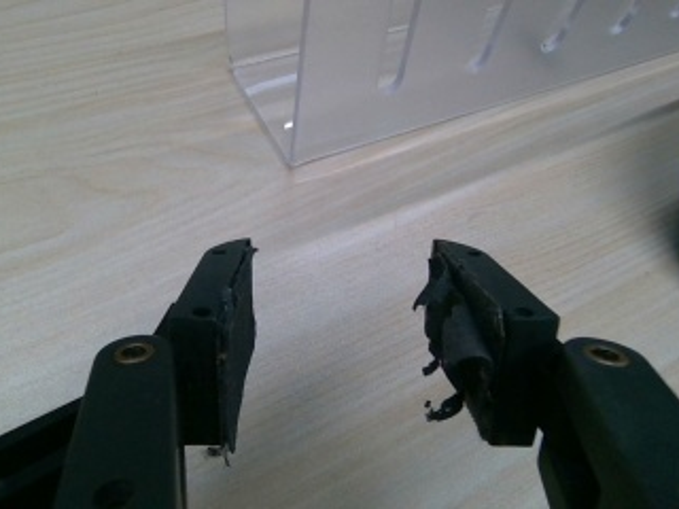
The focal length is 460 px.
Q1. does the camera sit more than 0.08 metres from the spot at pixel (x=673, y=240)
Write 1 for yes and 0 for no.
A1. 1

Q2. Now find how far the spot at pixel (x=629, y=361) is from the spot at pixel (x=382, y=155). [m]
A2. about 0.128 metres

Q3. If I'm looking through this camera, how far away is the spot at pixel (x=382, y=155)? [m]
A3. about 0.184 metres

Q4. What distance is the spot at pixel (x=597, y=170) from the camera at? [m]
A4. about 0.198 metres

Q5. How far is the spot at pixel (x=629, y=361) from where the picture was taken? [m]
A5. about 0.071 metres

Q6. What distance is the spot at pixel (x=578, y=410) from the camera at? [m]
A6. about 0.066 metres

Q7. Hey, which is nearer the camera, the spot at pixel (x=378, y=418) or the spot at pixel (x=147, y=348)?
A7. the spot at pixel (x=147, y=348)

